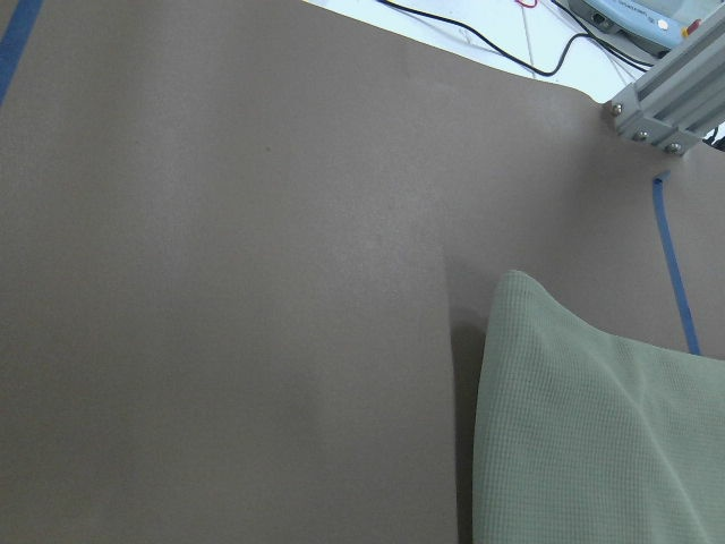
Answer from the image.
- Assess if the spot at <310, 28> is at a larger distance from the camera than the spot at <497, 356>. Write 1 for yes and 0 for no.
= 1
- What distance separates the spot at <697, 388> from the camera (cm)? Digits only.
= 31.5
- depth of the spot at <192, 309>
Use cm. Digits only.
= 22.2
- So is the spot at <317, 383> further from the camera than 16 cm, would you say? Write 1 for yes and 0 for no.
= 1
- Can you tell how far the spot at <290, 297> is from the camera (cm)? Digits only.
= 24.1
- I'd like the distance from the camera to the spot at <563, 495>. Use cm. Digits only.
= 24.4
